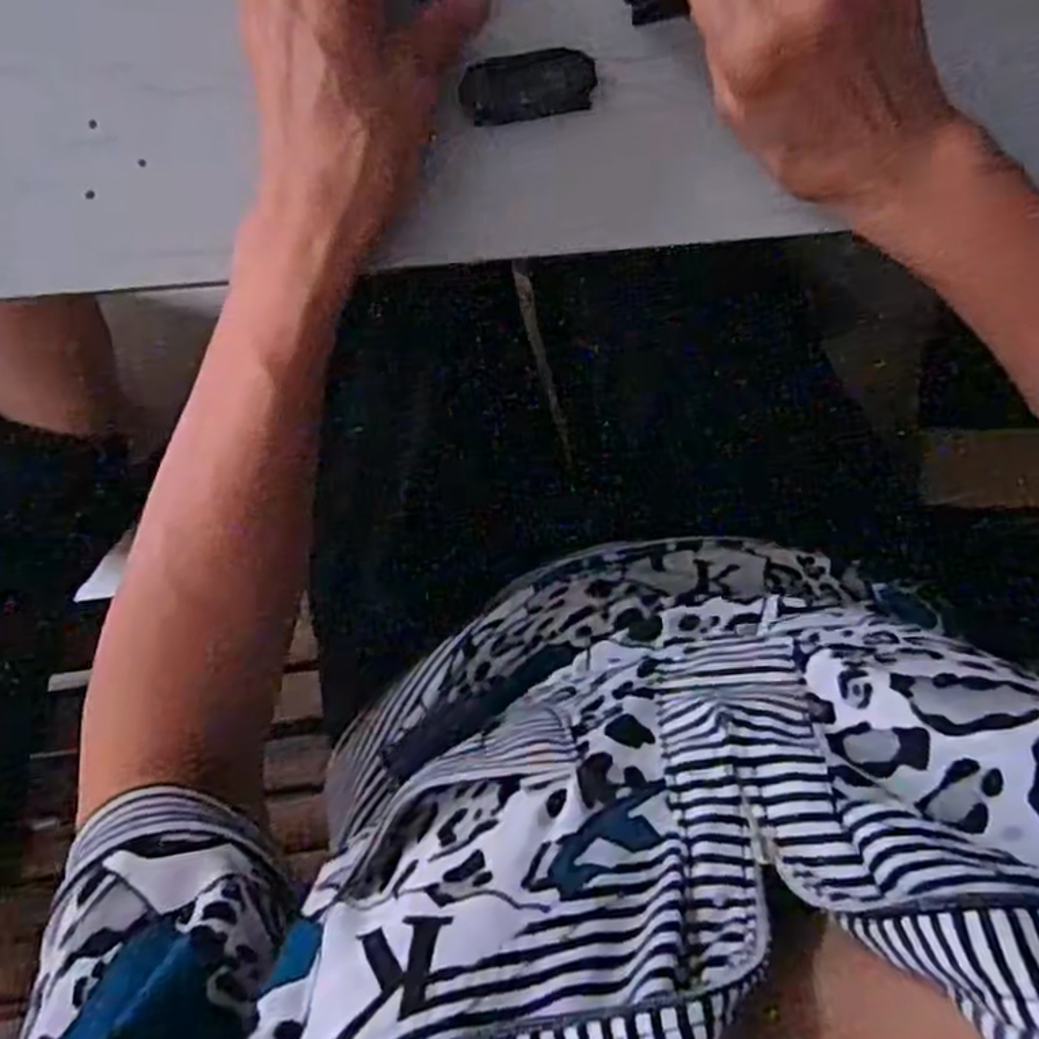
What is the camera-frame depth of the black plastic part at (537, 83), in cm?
33.5
